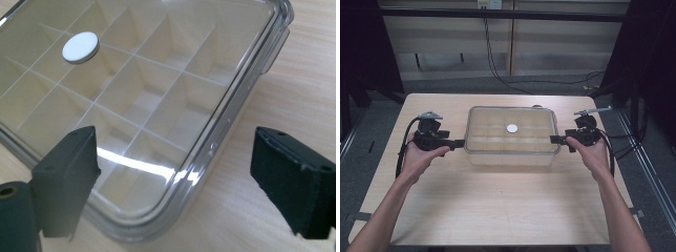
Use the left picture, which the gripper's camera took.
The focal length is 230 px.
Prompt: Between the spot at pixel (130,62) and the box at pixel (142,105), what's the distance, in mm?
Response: around 49 mm

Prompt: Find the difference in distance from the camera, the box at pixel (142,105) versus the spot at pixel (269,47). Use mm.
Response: around 95 mm

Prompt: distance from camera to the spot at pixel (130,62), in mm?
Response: around 223 mm

